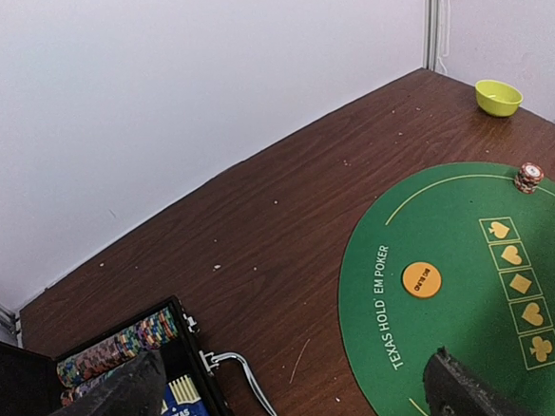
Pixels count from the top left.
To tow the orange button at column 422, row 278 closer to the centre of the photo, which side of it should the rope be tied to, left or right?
left
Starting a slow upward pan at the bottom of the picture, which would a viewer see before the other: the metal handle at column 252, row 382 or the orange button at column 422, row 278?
the metal handle
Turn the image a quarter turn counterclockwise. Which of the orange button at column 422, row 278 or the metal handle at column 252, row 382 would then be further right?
the metal handle
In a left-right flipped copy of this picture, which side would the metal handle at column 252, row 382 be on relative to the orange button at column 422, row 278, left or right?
right
